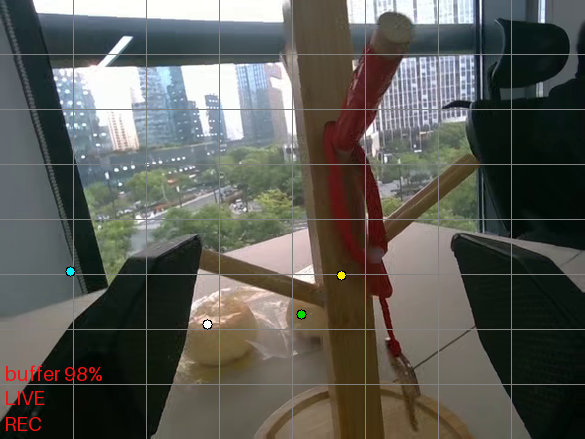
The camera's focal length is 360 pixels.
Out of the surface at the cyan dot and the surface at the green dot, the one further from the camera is the surface at the cyan dot.
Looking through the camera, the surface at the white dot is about 358 mm away.
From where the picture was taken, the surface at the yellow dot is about 151 mm away.
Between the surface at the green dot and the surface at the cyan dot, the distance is 529 mm.
